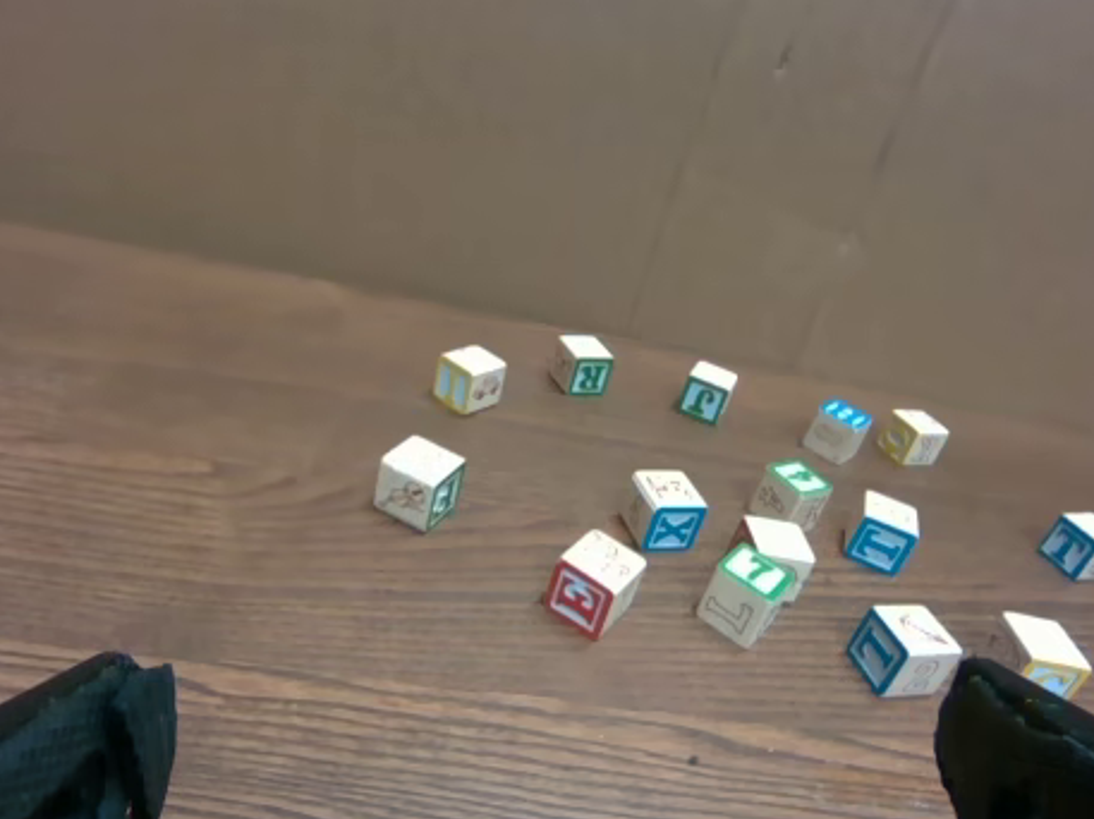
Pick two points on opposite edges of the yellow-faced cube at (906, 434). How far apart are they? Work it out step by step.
True size ≈ 4.0 cm
Opposite edges: (886, 422), (937, 453)
Size in pixels = √((937 - 886)² + (453 - 422)²) = 60 px
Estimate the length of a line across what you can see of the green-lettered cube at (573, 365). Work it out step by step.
True size ≈ 4.1 cm
Opposite edges: (551, 365), (611, 365)
Size in pixels = 611 - 551 = 60 px
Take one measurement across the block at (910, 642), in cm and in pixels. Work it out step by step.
True size ≈ 4.1 cm
Opposite edges: (866, 682), (934, 621)
Size in pixels = √((934 - 866)² + (682 - 621)²) = 91 px
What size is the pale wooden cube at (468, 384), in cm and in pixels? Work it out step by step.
True size ≈ 4.2 cm
Opposite edges: (463, 414), (476, 345)
Size in pixels = √((476 - 463)² + (414 - 345)²) = 70 px
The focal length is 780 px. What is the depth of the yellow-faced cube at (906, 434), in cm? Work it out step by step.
Distance from the camera = focal length · true size / size in pixels = 780 · 4.0 / 60 = 52.0 cm
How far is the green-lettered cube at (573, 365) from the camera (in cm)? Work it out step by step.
Distance from the camera = focal length · true size / size in pixels = 780 · 4.1 / 60 = 53.3 cm
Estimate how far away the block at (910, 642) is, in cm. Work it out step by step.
Distance from the camera = focal length · true size / size in pixels = 780 · 4.1 / 91 = 35.1 cm
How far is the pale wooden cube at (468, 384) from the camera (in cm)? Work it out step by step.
Distance from the camera = focal length · true size / size in pixels = 780 · 4.2 / 70 = 46.8 cm
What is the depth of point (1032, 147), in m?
0.568
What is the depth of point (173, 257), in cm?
57.1
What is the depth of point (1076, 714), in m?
0.077
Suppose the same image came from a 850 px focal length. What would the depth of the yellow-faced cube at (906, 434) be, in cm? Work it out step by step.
Distance from the camera = focal length · true size / size in pixels = 850 · 4.0 / 60 = 56.7 cm
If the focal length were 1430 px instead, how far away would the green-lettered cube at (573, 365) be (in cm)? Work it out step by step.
Distance from the camera = focal length · true size / size in pixels = 1430 · 4.1 / 60 = 97.7 cm
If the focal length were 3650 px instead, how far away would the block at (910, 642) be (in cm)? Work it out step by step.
Distance from the camera = focal length · true size / size in pixels = 3650 · 4.1 / 91 = 164.5 cm
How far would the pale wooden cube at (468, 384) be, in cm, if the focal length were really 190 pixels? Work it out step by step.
Distance from the camera = focal length · true size / size in pixels = 190 · 4.2 / 70 = 11.4 cm
